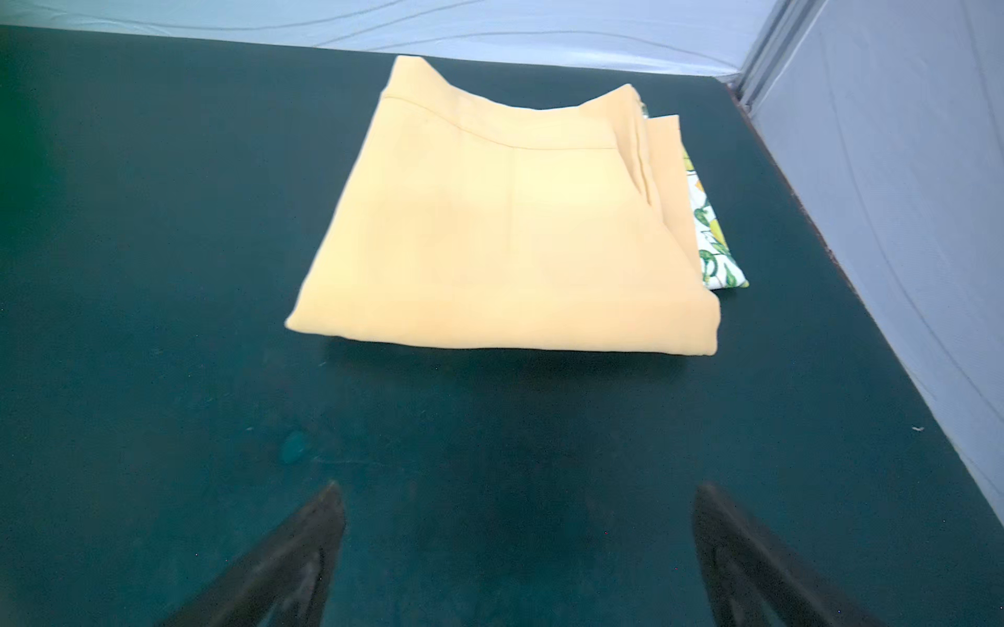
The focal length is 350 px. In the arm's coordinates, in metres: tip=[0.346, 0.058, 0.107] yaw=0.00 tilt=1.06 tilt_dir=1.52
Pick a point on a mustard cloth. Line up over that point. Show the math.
Mustard cloth: at (510, 231)
Where the gripper would land: (493, 528)
Gap right in the picture ≈ 0.005 m
Gap up in the picture ≈ 0.146 m
Picture right, in the arm's axes = (cos(yaw), sin(yaw)) = (cos(0.00), sin(0.00)) = (1.000, 0.000)
Picture up, in the arm's axes = (-sin(yaw), cos(yaw)) = (0.000, 1.000)
Move = gap right × picture right + gap up × picture up = 0.005 × (1.000, 0.000) + 0.146 × (0.000, 1.000) = (0.005, 0.146) m
Goal = tip + move = (0.346, 0.058) + (0.005, 0.146) = (0.351, 0.204) m
Distance to move = √(0.005² + 0.146²) = 0.146 m
Lined up before the move (within 0.02 m)? 0.146 ≥ 0.02, so no
